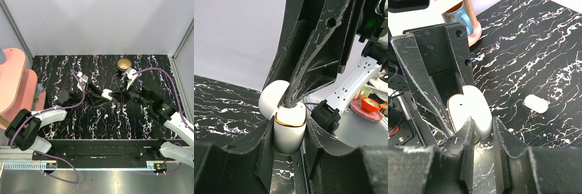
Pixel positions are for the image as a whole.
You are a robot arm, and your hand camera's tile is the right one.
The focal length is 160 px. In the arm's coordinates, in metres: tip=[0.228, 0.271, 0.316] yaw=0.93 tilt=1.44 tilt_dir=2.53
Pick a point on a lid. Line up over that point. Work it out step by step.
Lid: at (483, 115)
Going straight down, the gripper lands at: (511, 168)
Error right in the picture ≈ 0.004 m
Error up in the picture ≈ -0.003 m
Picture right, in the arm's axes = (cos(yaw), sin(yaw)) = (cos(0.93), sin(0.93)) = (0.598, 0.802)
Picture up, in the arm's axes = (-sin(yaw), cos(yaw)) = (-0.802, 0.598)
Move = error right × picture right + error up × picture up = 0.004 × (0.598, 0.802) + (-0.003) × (-0.802, 0.598) = (0.005, 0.001) m
Goal = tip + move = (0.228, 0.271) + (0.005, 0.001) = (0.233, 0.272) m
Distance to move = √(0.005² + 0.001²) = 0.005 m
Lined up to begin with (within 0.02 m)? 0.005 < 0.02, so yes
